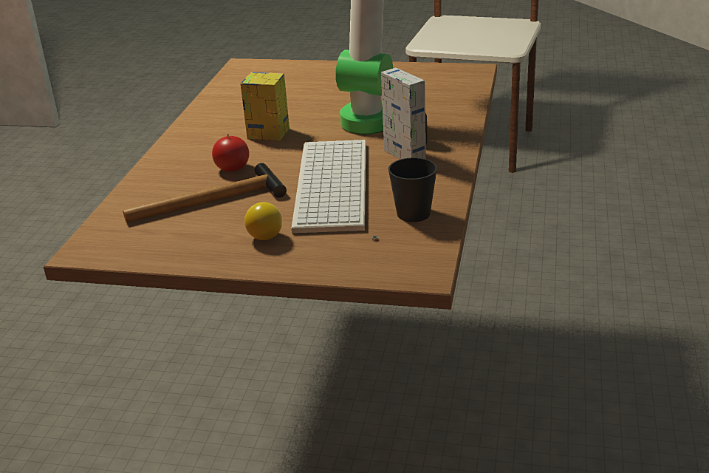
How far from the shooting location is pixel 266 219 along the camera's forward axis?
1583mm

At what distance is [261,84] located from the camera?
1.92 m

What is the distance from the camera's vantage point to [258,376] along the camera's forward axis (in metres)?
2.50

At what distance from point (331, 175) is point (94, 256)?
47.6 cm

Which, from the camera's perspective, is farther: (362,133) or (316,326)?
(316,326)

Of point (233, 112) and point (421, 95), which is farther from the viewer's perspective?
point (233, 112)

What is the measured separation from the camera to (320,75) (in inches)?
90.97

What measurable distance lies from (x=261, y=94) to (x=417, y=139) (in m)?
0.35

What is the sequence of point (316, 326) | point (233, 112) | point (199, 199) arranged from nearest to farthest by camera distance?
point (199, 199)
point (233, 112)
point (316, 326)

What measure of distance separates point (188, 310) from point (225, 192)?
43.96 inches

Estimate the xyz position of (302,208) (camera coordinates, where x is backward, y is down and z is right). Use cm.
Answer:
(-168.1, -5.1, -9.5)

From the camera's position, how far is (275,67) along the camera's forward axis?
7.788ft

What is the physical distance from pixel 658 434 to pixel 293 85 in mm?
1230

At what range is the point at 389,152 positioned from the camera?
1897 mm

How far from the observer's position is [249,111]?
196.3 centimetres

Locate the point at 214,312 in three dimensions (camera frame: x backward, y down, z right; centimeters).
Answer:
(-277.9, 22.9, -42.3)

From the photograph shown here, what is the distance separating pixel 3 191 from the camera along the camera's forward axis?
11.651 ft
